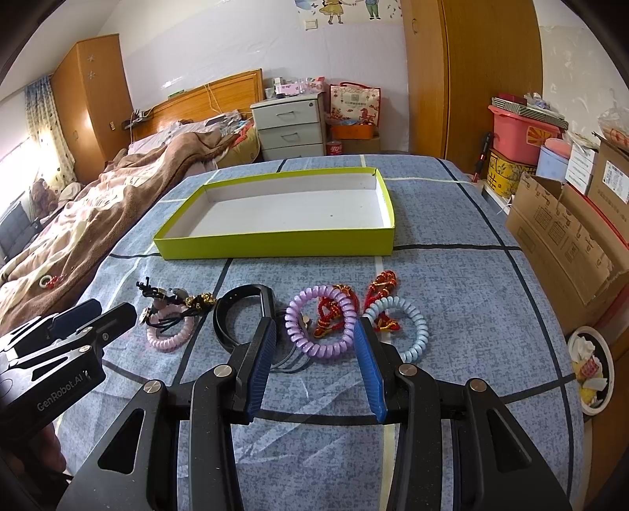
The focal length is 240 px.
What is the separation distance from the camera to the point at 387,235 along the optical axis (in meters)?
0.211

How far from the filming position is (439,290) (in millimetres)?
190

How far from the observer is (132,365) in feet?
0.527

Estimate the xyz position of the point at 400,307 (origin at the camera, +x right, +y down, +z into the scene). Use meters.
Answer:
(0.068, 0.034, 0.176)

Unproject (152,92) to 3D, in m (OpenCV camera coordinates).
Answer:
(-1.502, -1.604, 1.447)

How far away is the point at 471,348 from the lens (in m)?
0.145

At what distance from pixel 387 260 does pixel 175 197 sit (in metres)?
0.419

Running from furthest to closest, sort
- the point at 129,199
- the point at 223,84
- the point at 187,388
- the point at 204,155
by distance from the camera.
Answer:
1. the point at 223,84
2. the point at 204,155
3. the point at 129,199
4. the point at 187,388

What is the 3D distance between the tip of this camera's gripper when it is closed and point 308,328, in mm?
55

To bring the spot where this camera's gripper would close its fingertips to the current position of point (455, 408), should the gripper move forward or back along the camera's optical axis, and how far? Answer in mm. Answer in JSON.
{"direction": "back", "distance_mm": 69}

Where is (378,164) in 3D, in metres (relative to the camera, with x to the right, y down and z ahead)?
(0.117, -0.177, 0.396)

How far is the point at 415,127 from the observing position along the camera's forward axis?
1.295m

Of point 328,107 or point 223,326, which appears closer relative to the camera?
point 223,326

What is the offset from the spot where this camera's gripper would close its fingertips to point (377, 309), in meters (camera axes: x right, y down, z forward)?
(0.046, -0.003, 0.042)

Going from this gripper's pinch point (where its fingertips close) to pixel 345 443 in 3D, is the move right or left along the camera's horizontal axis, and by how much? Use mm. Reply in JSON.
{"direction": "right", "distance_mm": 19}

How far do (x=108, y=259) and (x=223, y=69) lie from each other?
1896mm

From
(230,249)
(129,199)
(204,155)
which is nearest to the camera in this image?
(230,249)

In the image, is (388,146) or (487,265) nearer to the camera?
(487,265)

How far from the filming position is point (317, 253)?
235mm

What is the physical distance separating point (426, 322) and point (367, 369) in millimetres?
108

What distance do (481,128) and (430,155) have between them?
13.68 inches

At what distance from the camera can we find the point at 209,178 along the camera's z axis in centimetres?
46.5

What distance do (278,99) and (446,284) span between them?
1.423m

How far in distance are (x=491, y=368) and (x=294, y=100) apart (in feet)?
4.680

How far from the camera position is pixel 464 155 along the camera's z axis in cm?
87.2

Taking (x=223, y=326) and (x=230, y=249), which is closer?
(x=223, y=326)

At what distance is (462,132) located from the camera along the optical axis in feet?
2.627
